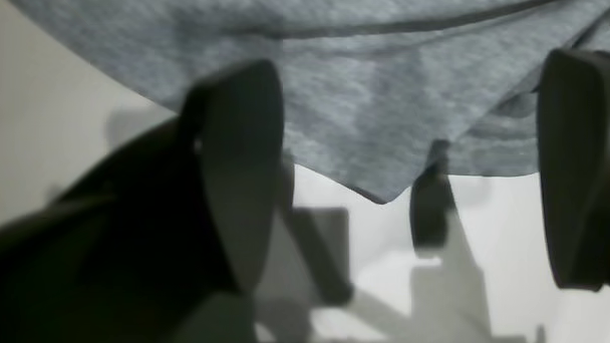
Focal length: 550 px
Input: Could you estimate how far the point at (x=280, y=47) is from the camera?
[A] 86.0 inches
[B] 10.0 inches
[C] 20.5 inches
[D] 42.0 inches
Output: [B] 10.0 inches
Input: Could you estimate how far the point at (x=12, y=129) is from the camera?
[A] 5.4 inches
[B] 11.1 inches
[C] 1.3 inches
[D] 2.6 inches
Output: [B] 11.1 inches
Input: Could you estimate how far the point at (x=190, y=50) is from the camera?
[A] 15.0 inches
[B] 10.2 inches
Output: [B] 10.2 inches
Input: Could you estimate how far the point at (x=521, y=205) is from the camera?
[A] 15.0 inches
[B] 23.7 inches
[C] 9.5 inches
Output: [C] 9.5 inches
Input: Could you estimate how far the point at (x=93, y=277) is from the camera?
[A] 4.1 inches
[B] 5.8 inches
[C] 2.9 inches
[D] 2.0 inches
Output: [C] 2.9 inches
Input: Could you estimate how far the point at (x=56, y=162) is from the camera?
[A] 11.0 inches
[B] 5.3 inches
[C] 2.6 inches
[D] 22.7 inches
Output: [A] 11.0 inches
